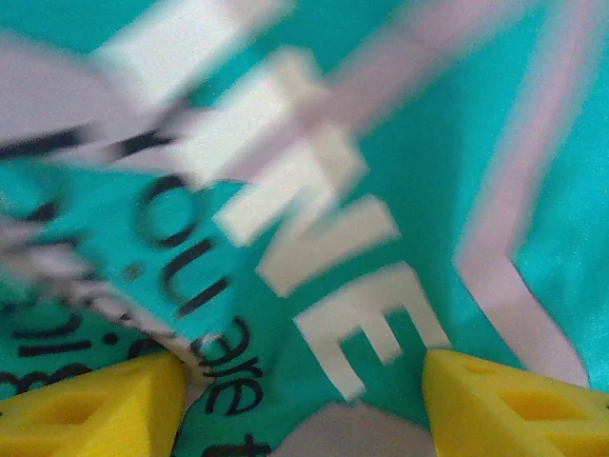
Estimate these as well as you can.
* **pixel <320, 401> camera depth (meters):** 0.100
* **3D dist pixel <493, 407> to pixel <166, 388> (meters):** 0.066
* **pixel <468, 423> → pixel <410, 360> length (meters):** 0.029
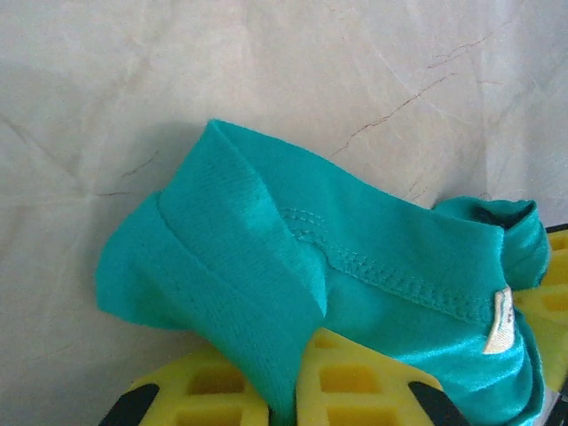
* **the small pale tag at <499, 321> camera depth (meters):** 0.101
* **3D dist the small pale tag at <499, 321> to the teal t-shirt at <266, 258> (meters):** 0.079
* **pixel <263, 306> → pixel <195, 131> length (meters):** 0.039
